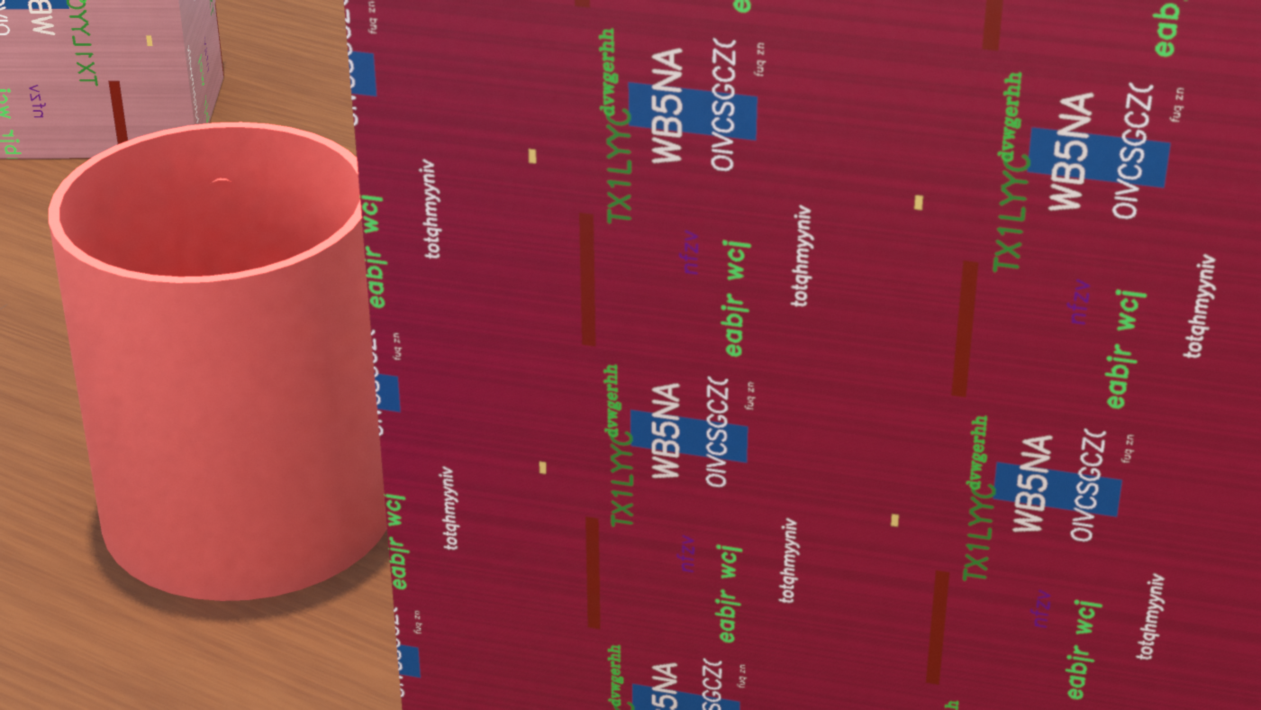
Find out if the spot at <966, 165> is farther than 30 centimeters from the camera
Yes
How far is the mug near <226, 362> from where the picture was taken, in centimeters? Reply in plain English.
Estimated at 63.5 centimeters.
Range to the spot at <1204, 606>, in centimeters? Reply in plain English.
It's roughly 48.8 centimeters from the lens.
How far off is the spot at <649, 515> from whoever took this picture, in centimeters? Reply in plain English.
Roughly 51.2 centimeters.
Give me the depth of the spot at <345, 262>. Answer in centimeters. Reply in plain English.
Depth: 64.4 centimeters.
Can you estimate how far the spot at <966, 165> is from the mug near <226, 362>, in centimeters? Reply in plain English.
About 26.3 centimeters.
